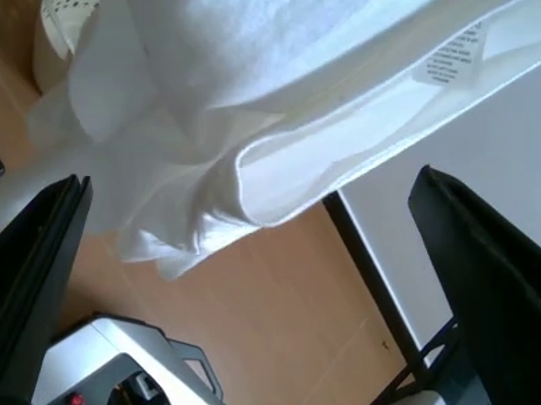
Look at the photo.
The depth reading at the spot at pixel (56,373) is 3 ft.
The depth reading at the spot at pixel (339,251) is 6 ft.
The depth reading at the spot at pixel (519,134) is 4 ft.
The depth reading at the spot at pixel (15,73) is 4 ft.
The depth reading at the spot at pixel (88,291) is 4 ft.
